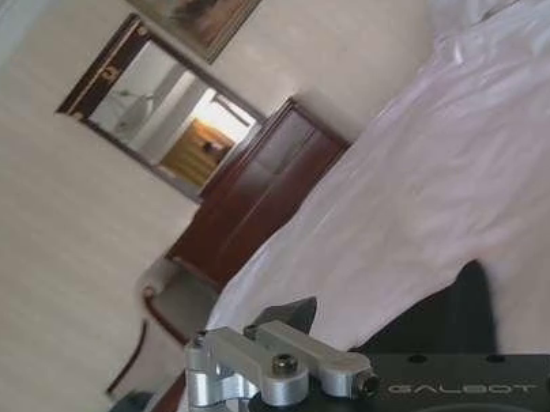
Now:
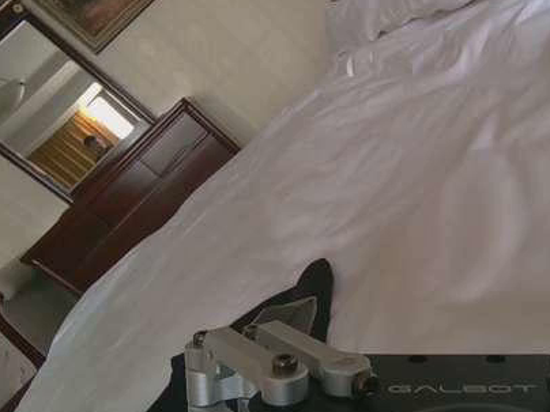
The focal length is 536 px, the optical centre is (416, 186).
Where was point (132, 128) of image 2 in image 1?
[246, 129]
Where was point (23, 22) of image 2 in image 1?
[148, 43]
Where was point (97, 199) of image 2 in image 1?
[222, 198]
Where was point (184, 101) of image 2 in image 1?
[291, 100]
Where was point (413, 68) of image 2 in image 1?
[533, 50]
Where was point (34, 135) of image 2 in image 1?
[162, 142]
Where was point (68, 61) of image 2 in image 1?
[186, 72]
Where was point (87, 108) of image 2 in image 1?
[204, 114]
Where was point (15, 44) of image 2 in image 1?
[143, 63]
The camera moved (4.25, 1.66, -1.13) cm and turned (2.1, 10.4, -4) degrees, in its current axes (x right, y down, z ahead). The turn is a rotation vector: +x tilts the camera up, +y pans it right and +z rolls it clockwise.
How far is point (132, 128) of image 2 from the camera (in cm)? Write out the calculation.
In image 1: (246, 129)
Lens distortion: small
Without the rotation = (246, 129) rotated by (-2.1, -10.4, 4) degrees = (136, 129)
Disparity in x = 136 - 132 = 4 px, too small to triangulate
Estimated depth ≈ 309.6 cm
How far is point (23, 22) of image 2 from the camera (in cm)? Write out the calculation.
In image 1: (148, 43)
Lens distortion: small
Without the rotation = (148, 43) rotated by (-2.1, -10.4, 4) degrees = (28, 25)
Disparity in x = 28 - 23 = 5 px, too small to triangulate
Estimated depth ≈ 283.8 cm
